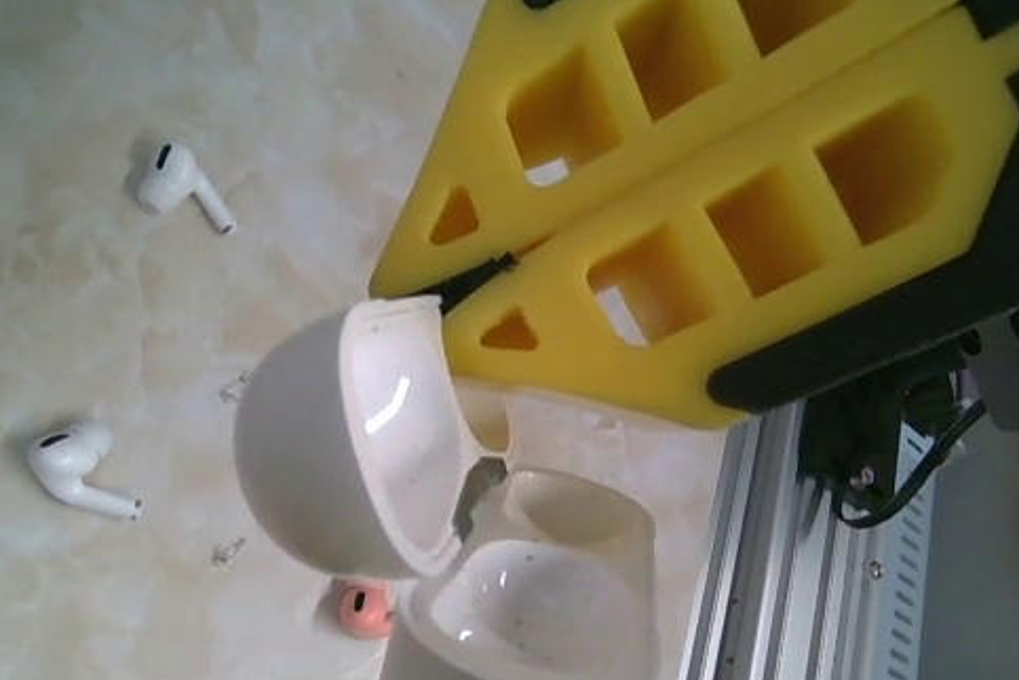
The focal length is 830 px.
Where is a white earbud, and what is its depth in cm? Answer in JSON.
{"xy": [70, 452], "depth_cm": 22.6}
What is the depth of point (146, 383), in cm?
25.2
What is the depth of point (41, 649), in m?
0.224
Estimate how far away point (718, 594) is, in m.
0.376
